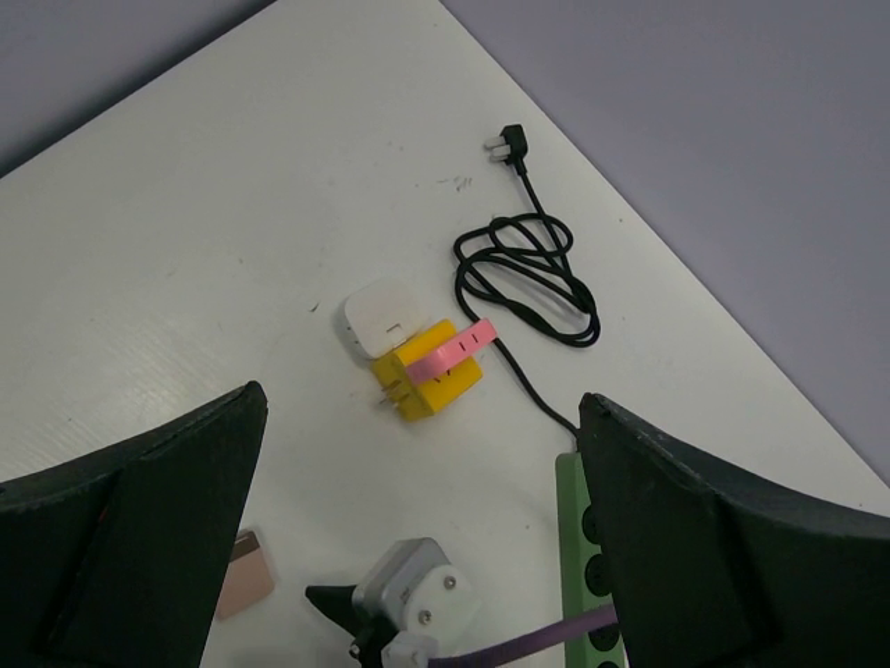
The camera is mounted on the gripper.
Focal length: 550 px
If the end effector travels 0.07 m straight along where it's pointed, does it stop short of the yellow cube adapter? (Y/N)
Y

